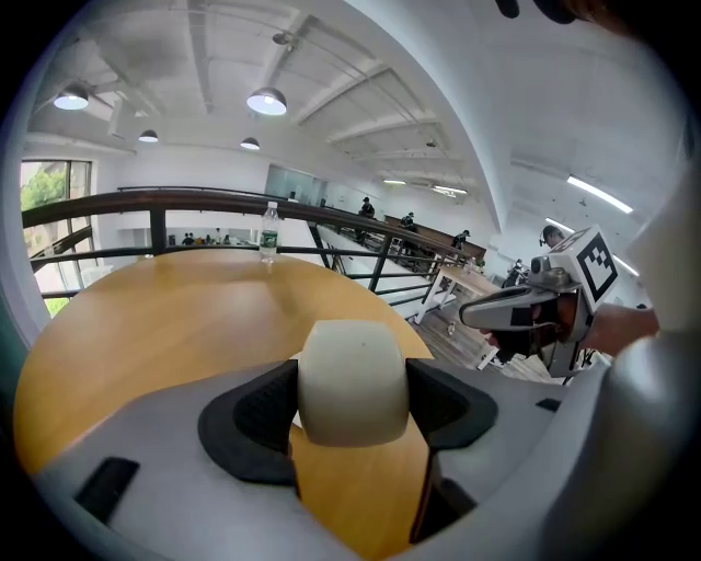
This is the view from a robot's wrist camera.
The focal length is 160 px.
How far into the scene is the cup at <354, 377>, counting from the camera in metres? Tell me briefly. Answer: I'd say 0.09 m.
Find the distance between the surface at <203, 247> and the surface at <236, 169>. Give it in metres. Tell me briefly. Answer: Roughly 5.59 m.
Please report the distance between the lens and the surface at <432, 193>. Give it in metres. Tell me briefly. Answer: About 5.50 m from the camera.
